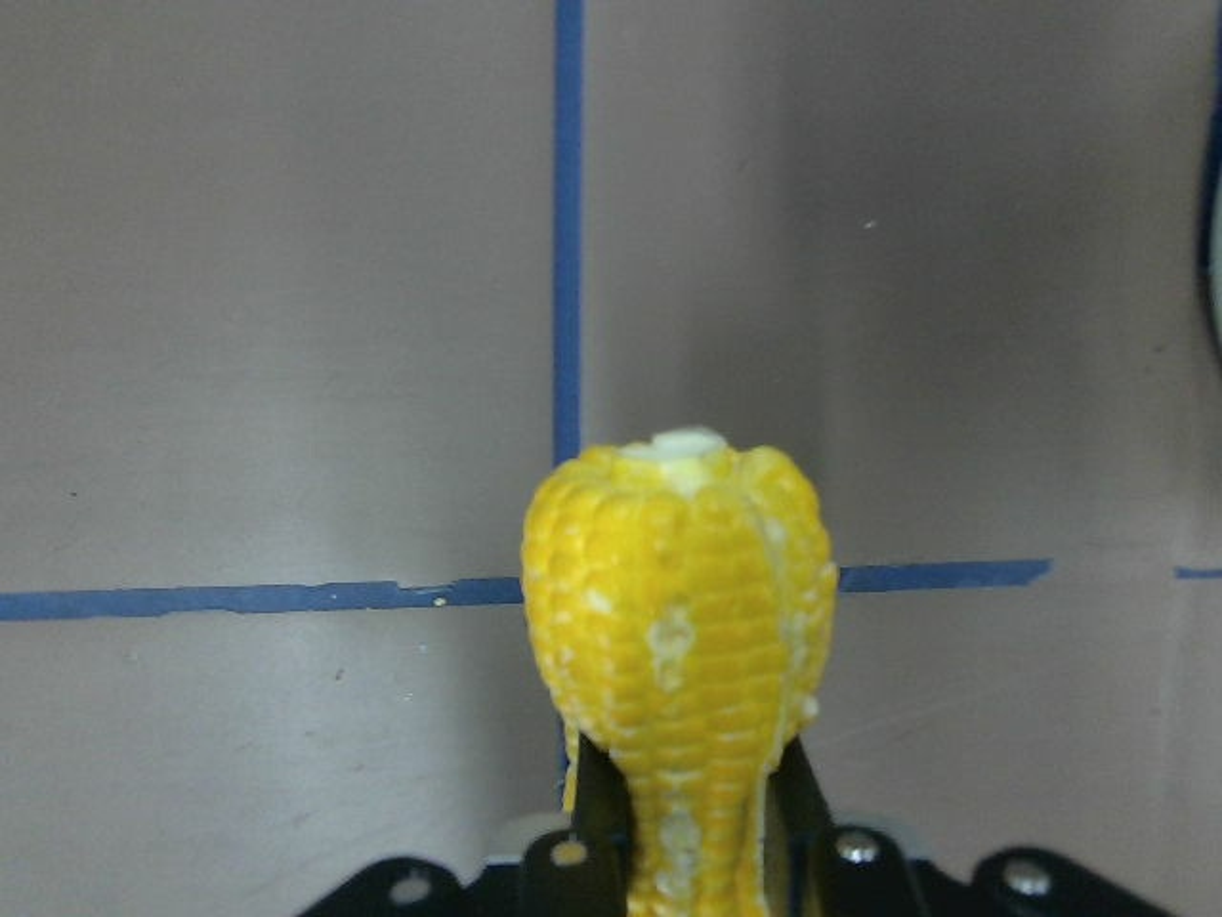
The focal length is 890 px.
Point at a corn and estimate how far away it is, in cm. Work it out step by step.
Location: (680, 572)
Edges: (541, 673), (820, 673)
Apparent size = 820 − 541 = 279 px
Actual size ≈ 4.8 cm
Distance from the camera = focal length × actual size / apparent size = 890 × 4.8 / 279 = 15.3 cm
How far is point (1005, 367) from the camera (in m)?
0.336
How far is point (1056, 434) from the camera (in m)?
0.340
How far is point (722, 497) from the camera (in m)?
0.147
